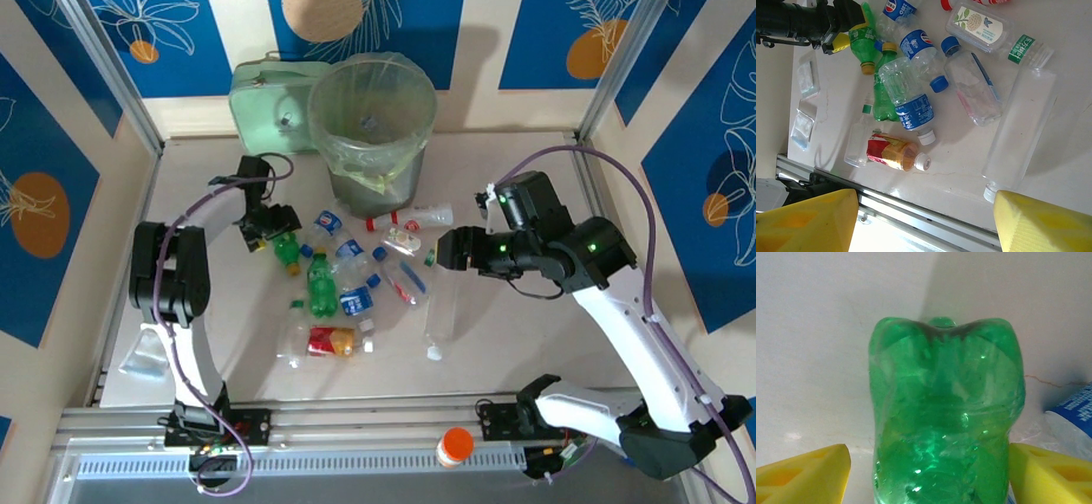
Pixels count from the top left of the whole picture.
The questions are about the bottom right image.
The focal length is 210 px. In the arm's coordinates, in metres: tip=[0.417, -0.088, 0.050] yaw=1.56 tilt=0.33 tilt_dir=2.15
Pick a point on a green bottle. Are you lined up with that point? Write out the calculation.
Green bottle: pixel (942, 414)
Spot straight below the gripper: (928, 454)
Gap right in the picture ≈ 0.000 m
Gap up in the picture ≈ 0.028 m
Picture right, in the arm's axes = (cos(yaw), sin(yaw)) = (cos(1.56), sin(1.56)) = (0.011, 1.000)
Picture up, in the arm's axes = (-sin(yaw), cos(yaw)) = (-1.000, 0.011)
Move = gap right * picture right + gap up * picture up = 0.000 * (0.011, 1.000) + 0.028 * (-1.000, 0.011) = (-0.028, 0.000) m
New position = tip + move = (0.417, -0.088) + (-0.028, 0.000) = (0.389, -0.088) m
Length of the move = sqrt((-0.028)^2 + 0.000^2) = 0.028 m
Lined up (within 0.02 m)? 0.028 >= 0.02, so no
